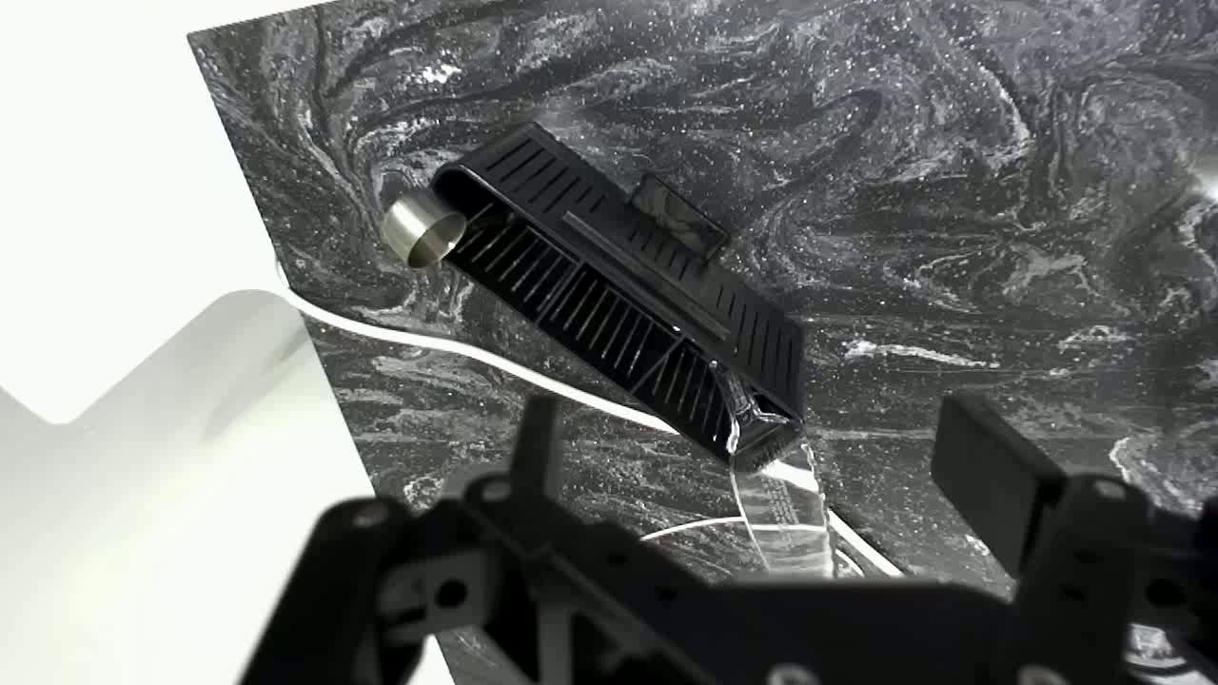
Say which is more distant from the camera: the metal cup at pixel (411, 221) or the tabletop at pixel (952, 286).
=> Of the metal cup at pixel (411, 221) and the tabletop at pixel (952, 286), the camera is farther from the tabletop.
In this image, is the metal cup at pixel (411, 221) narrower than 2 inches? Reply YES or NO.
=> YES
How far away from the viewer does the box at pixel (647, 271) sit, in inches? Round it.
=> Looking through the camera, the box at pixel (647, 271) is about 17 inches away.
